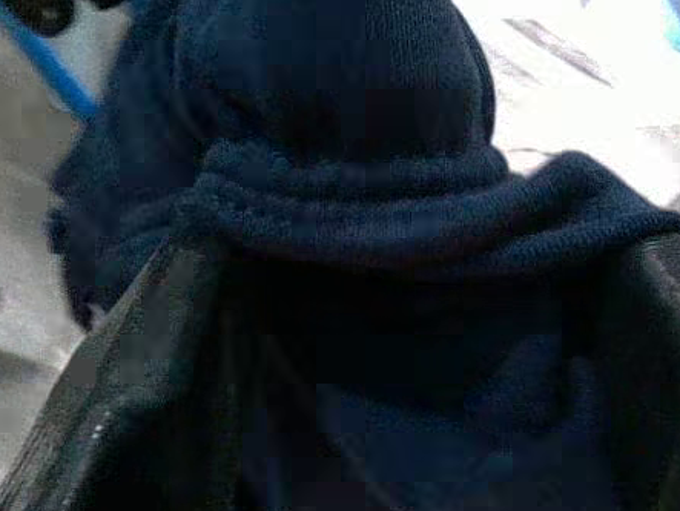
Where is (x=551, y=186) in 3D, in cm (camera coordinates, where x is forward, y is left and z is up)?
(7.4, -2.6, 0.8)

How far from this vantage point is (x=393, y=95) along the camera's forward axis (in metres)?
0.076

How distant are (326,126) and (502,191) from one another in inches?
0.92

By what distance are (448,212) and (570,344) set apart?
26 millimetres

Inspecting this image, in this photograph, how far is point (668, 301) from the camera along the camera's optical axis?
0.067 metres

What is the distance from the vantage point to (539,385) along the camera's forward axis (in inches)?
3.24

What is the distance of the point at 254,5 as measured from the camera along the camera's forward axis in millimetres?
79

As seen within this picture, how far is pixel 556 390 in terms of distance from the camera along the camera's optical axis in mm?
82

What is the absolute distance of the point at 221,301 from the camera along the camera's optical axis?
0.071 m

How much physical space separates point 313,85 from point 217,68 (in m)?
0.015

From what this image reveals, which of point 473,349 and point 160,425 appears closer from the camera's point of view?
point 160,425

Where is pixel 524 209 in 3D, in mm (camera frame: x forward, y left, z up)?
(74, -22, 6)

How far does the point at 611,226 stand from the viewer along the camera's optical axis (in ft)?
0.243

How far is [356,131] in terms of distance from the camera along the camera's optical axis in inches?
3.08

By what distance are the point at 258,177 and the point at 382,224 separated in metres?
0.017

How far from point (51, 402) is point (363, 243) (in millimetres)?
36

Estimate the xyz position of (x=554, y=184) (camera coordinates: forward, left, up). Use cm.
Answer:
(7.5, -2.6, 0.9)

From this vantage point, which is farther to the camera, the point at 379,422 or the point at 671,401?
the point at 379,422

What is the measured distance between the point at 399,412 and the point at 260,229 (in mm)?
33

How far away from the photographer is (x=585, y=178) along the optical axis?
76 millimetres
